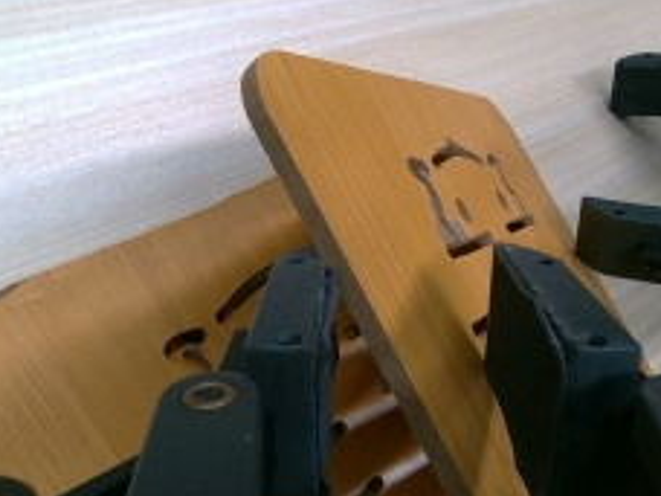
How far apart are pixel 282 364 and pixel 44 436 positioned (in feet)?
0.212

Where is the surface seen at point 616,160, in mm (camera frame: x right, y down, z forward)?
(113, -34, 244)

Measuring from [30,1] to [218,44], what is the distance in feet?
0.153

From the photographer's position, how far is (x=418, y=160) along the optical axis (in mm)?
135

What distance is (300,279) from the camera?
0.304ft

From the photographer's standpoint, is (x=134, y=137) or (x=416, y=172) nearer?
(x=416, y=172)

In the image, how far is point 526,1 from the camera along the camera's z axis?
0.257 meters

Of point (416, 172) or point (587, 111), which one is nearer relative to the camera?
point (416, 172)

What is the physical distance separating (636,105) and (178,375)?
0.212 metres

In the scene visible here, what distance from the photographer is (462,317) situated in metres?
0.109

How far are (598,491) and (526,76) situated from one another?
19.2cm

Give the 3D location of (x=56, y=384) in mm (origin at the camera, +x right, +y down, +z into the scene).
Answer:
(-51, 26, 120)

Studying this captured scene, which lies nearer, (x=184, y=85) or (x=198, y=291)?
(x=198, y=291)

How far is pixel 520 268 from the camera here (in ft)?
0.300

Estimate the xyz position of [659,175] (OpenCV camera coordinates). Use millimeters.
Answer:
(136, -30, 255)

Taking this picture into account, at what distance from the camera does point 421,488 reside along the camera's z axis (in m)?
0.144

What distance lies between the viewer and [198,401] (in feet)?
0.232

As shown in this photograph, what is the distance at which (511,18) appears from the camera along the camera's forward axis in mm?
248

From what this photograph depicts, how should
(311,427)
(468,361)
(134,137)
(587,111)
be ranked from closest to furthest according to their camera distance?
(311,427)
(468,361)
(134,137)
(587,111)

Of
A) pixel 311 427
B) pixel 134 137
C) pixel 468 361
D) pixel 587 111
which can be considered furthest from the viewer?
pixel 587 111

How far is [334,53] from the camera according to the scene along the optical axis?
0.643ft

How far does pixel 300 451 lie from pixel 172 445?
0.064 ft

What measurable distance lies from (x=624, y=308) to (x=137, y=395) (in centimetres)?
16.5
